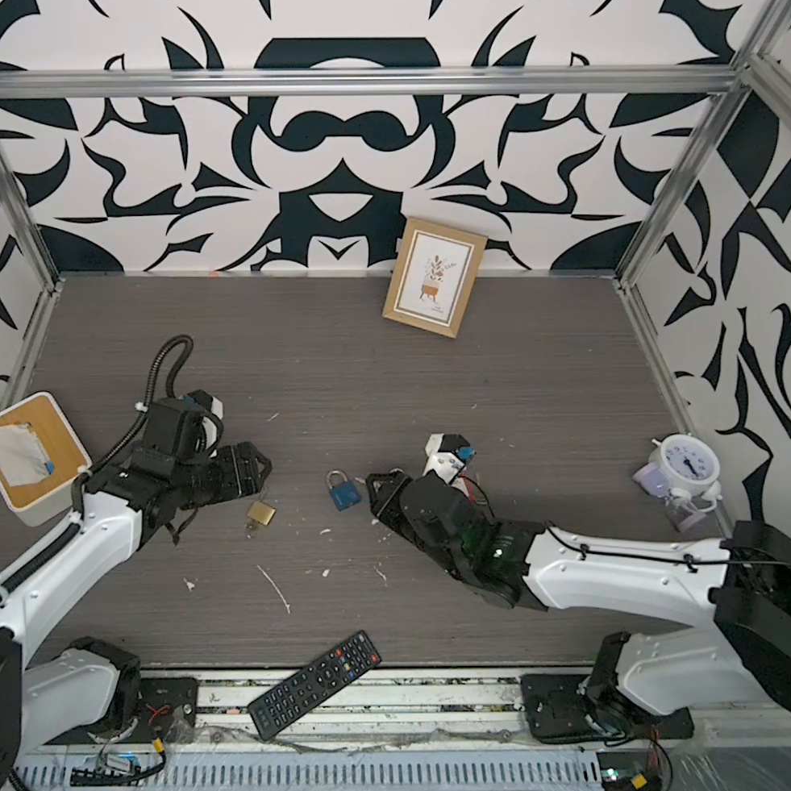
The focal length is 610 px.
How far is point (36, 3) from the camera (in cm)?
87.9
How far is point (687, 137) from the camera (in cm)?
105.7
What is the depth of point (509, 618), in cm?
83.0
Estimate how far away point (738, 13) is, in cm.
89.6
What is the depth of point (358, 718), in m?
0.752
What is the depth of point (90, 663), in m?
0.624
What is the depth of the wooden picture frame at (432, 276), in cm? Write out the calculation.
True size ≈ 18.7 cm
Endpoints: (417, 325), (448, 227)
Size in the image = √((448 − 417)² + (325 − 227)²) = 103 px
Depth = focal length × true size / size in the image = 610 × 18.7 / 103 = 110.7 cm
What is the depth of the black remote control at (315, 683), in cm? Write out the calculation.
True size ≈ 17.6 cm
Endpoints: (255, 723), (375, 643)
Size in the image = √((375 − 255)² + (723 − 643)²) = 144 px
Depth = focal length × true size / size in the image = 610 × 17.6 / 144 = 74.6 cm
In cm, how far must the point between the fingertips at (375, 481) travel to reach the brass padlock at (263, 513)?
18.4
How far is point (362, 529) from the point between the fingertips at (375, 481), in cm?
9.5
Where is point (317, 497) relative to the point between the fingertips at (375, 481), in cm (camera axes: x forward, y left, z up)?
7.1, 8.1, -4.0
